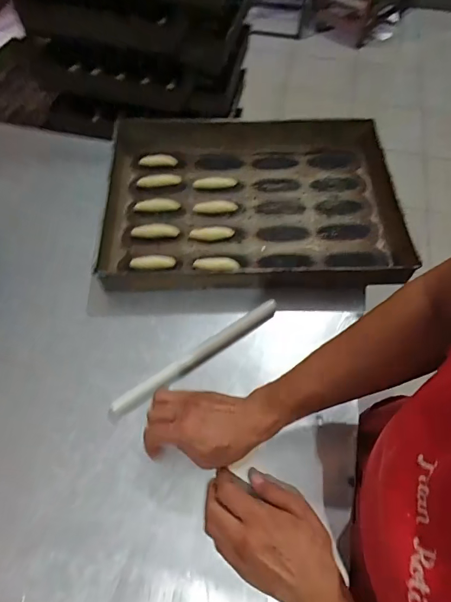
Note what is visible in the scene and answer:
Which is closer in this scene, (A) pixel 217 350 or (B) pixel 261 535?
(B) pixel 261 535

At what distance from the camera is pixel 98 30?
936 millimetres

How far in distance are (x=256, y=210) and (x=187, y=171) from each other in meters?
0.161

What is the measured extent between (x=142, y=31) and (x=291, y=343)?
2.505 ft

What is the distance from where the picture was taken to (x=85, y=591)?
45.9cm

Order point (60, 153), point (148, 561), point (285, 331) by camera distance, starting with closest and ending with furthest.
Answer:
point (148, 561), point (285, 331), point (60, 153)

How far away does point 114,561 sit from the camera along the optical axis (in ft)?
1.551

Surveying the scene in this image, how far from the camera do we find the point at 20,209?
732 mm

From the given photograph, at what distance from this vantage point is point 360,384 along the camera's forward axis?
0.447 m

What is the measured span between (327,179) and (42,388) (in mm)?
624

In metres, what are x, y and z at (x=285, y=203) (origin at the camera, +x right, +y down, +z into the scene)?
(0.113, -0.183, 0.754)

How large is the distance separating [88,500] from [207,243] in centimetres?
42.2

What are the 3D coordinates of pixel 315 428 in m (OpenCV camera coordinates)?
(0.125, 0.176, 0.559)

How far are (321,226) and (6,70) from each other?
1.253 meters

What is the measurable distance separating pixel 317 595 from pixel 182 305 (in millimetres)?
408

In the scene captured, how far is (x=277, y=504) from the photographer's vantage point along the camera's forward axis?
1.458 feet

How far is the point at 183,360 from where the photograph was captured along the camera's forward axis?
0.586 m

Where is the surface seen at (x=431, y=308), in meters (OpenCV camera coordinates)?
(0.210, 0.007, 0.411)

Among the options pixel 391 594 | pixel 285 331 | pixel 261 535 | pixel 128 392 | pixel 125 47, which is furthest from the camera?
pixel 125 47

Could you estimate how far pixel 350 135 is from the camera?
2.637ft

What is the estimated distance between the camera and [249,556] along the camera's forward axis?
41.0 cm

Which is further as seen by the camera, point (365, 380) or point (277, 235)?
point (277, 235)

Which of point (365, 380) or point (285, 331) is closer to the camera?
point (365, 380)
